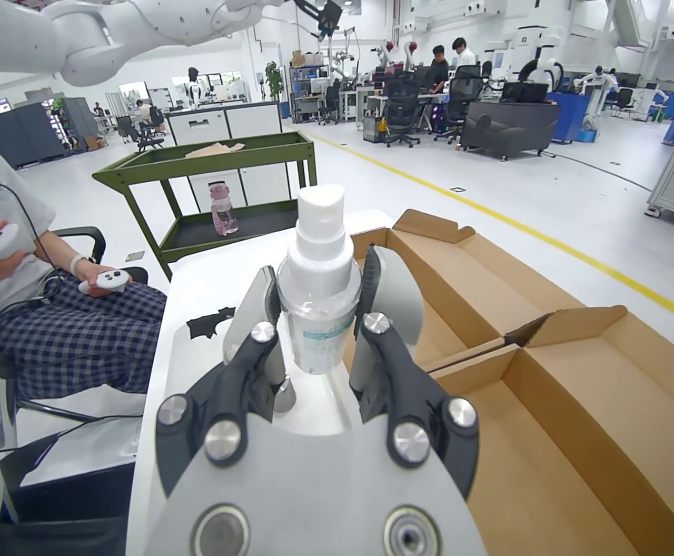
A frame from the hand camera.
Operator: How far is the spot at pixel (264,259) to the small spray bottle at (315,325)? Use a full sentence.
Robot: In the real scene, the spot at pixel (264,259) and the small spray bottle at (315,325) are separated by 52.6 centimetres, point to point.
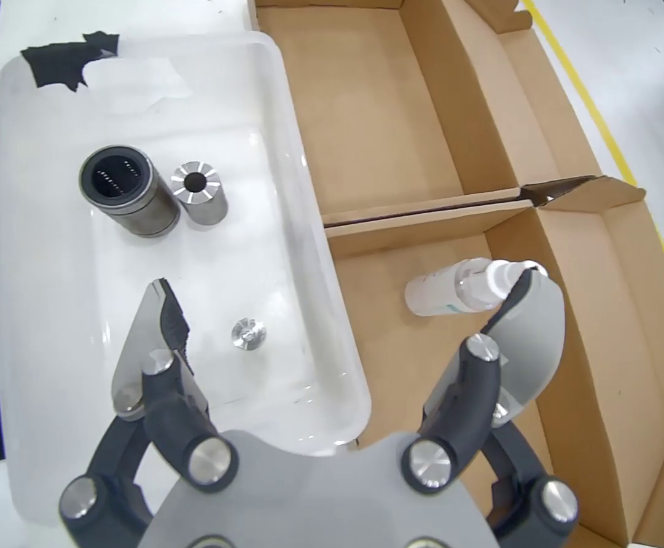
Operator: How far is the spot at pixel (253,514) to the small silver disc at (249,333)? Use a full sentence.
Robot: In the real scene, the spot at pixel (253,514) and the small silver disc at (249,333) are separated by 17.8 centimetres, point to point.
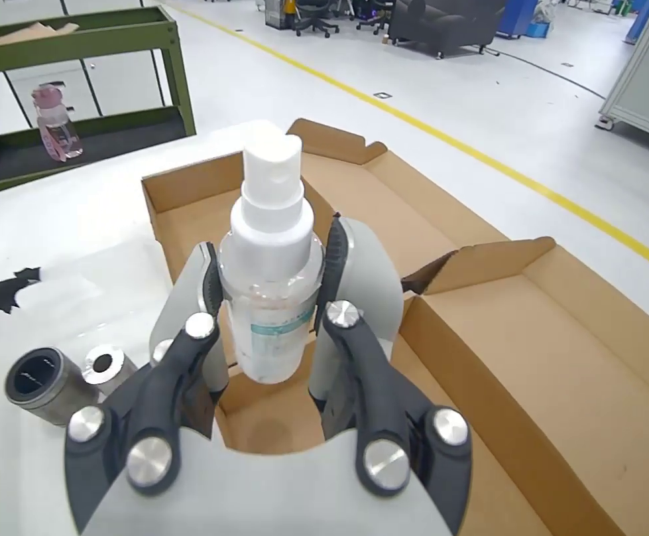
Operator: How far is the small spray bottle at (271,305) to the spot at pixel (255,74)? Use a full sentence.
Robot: In the real scene, the small spray bottle at (271,305) and the spot at pixel (255,74) are separated by 298.3 centimetres, point to point.
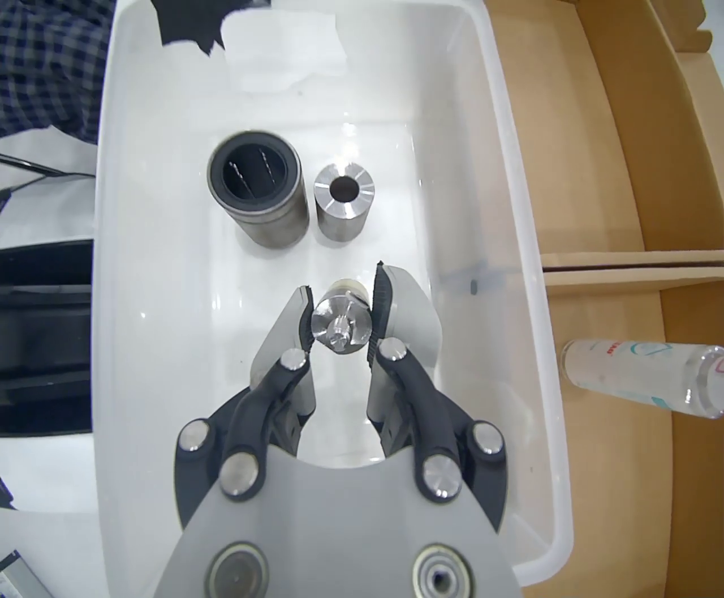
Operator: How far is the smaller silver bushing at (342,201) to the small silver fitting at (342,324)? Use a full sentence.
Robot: In the real scene, the smaller silver bushing at (342,201) and the small silver fitting at (342,324) are separated by 9.6 centimetres, point to point.
